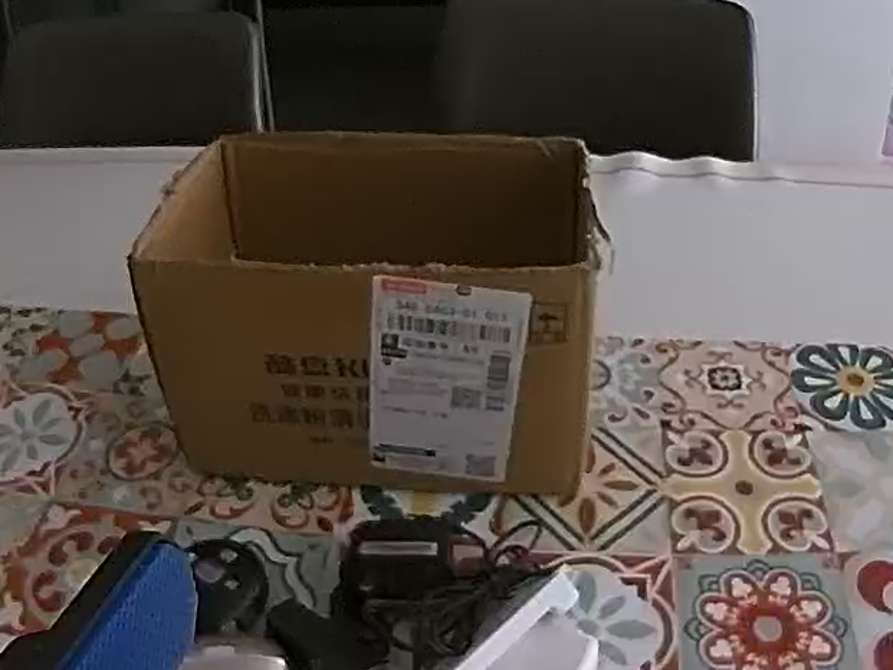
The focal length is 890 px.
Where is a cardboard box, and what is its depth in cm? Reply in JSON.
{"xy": [265, 363], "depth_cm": 43.7}
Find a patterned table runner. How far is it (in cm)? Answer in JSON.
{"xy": [759, 499], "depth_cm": 49.3}
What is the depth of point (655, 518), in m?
0.480
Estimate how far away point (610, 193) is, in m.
0.801
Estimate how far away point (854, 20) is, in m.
1.610
